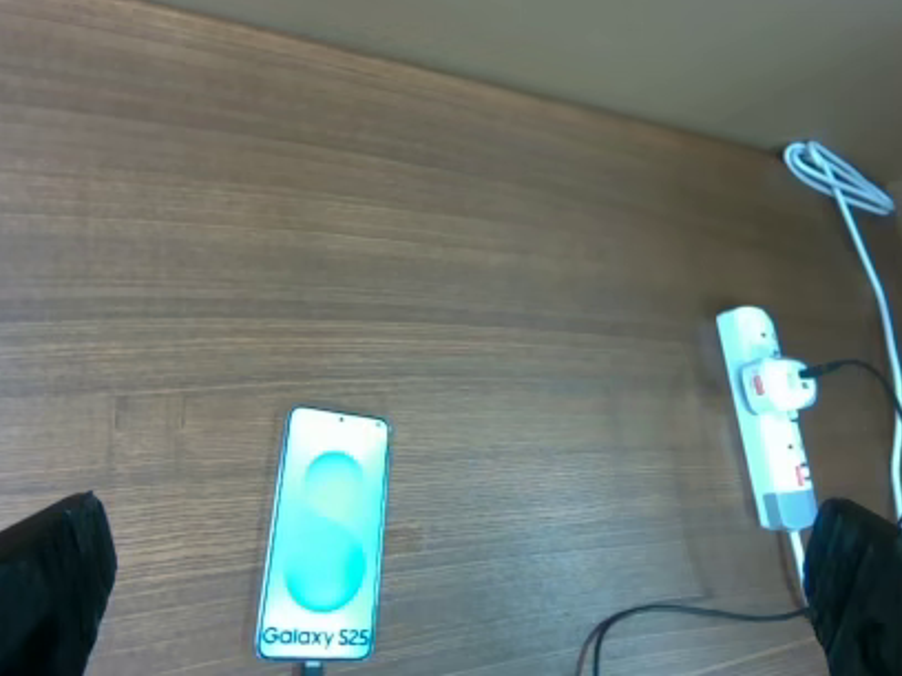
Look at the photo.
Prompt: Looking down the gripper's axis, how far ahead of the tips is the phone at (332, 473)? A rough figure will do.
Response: 11 inches

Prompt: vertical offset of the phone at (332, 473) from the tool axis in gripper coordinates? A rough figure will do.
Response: down 9 inches

